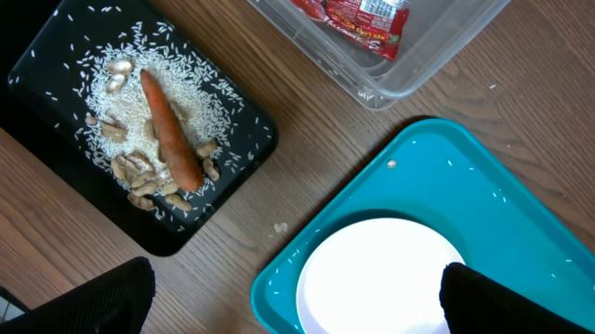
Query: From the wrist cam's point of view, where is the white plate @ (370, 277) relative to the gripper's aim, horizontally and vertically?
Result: 7.9 cm right / 18.4 cm down
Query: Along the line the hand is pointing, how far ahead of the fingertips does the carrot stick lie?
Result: About 20.6 cm
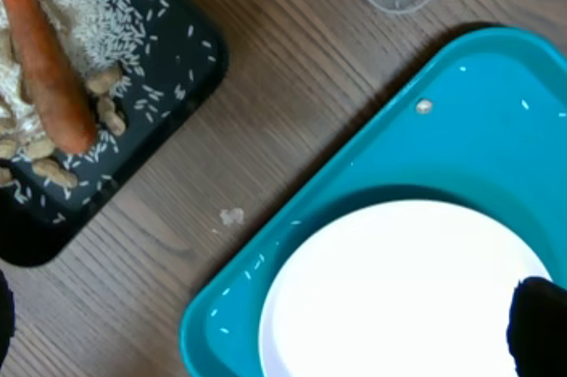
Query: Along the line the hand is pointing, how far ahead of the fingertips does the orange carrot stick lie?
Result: About 20.5 cm
